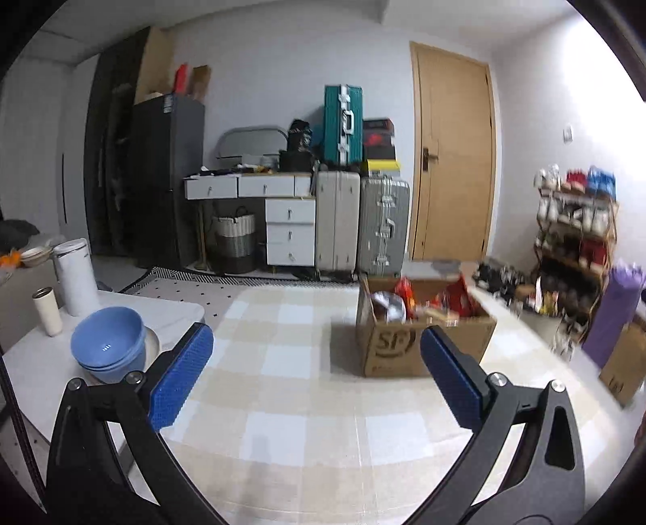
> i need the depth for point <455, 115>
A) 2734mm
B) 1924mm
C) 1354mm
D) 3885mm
B
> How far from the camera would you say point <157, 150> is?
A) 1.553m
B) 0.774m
A
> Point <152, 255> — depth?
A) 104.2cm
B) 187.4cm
B
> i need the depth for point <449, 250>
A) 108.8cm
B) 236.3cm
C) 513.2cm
B
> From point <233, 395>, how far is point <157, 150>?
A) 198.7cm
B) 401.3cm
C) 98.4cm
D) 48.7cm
A
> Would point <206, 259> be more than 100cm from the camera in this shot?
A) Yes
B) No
A
